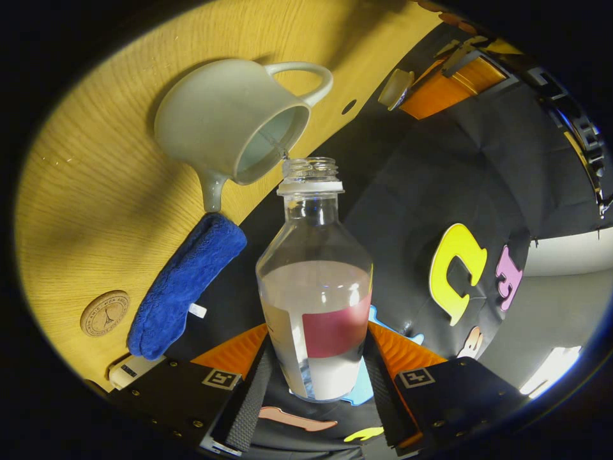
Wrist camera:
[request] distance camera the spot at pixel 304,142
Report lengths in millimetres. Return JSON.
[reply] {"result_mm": 398}
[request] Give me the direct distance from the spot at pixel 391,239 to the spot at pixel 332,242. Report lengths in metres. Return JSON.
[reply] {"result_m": 0.423}
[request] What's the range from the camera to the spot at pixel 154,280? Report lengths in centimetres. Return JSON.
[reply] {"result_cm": 21.7}
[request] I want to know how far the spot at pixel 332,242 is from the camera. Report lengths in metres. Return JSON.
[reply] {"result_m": 0.093}
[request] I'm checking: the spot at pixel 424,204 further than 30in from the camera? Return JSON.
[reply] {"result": false}
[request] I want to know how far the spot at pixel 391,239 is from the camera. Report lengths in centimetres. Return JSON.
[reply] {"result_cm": 46.6}
